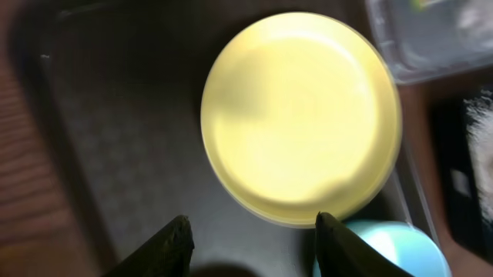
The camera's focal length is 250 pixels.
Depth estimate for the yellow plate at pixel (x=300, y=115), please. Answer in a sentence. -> Seen from the camera, the yellow plate lies at a depth of 23.0 cm.
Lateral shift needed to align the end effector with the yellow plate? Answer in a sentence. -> The side offset from the fingertips to the yellow plate works out to 4.9 cm right.
